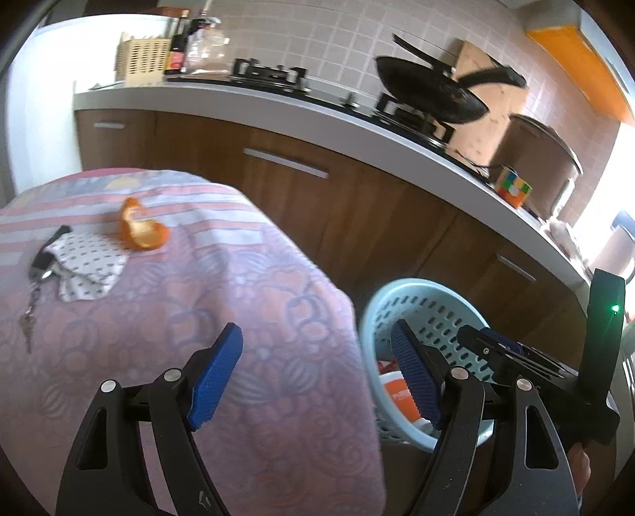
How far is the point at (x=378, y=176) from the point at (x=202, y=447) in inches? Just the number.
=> 15.1
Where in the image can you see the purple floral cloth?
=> (x=158, y=301)
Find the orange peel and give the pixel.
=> (x=141, y=228)
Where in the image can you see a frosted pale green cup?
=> not in frame
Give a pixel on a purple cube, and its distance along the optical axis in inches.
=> can't see any purple cube
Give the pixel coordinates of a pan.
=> (x=429, y=95)
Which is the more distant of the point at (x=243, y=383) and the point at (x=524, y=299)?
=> point at (x=524, y=299)
